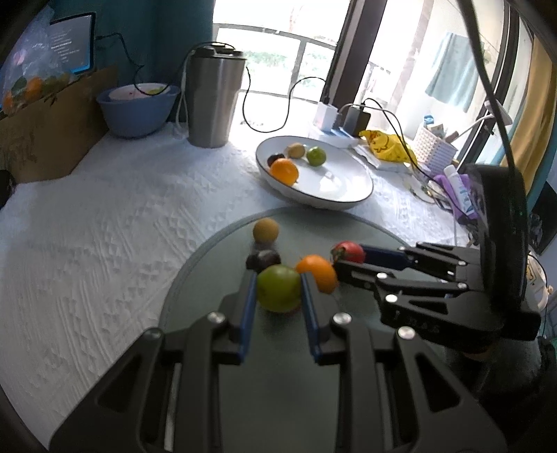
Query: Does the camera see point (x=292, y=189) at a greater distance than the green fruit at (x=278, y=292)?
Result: yes
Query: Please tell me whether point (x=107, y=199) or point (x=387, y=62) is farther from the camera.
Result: Between point (x=107, y=199) and point (x=387, y=62), the more distant from the lens is point (x=387, y=62).
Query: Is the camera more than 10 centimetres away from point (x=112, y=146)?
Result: yes
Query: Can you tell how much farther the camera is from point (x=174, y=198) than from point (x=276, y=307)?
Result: Depth-wise, point (x=174, y=198) exceeds point (x=276, y=307) by 10.5 centimetres.
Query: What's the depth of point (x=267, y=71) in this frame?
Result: The image puts point (x=267, y=71) at a depth of 150.6 centimetres.
